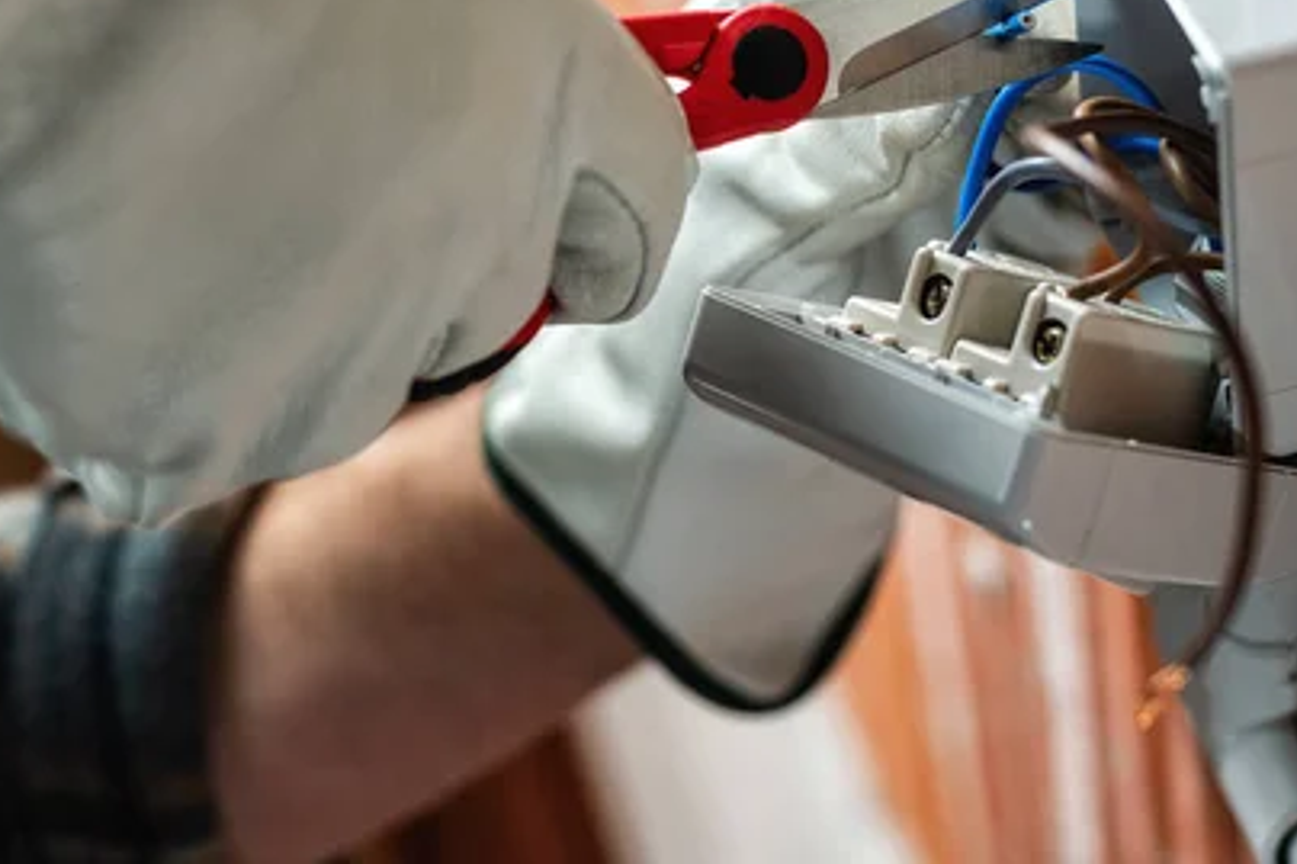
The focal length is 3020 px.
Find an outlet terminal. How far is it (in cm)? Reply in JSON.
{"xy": [1048, 345], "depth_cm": 54.1}
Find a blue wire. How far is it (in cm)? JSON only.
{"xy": [1016, 101], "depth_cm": 60.0}
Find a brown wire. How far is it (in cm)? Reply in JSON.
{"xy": [1237, 367], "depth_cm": 51.0}
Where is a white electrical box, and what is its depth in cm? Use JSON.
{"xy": [1285, 91], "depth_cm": 51.7}
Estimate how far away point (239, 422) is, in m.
0.57
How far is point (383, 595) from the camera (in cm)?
87.1
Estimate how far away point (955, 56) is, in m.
0.60
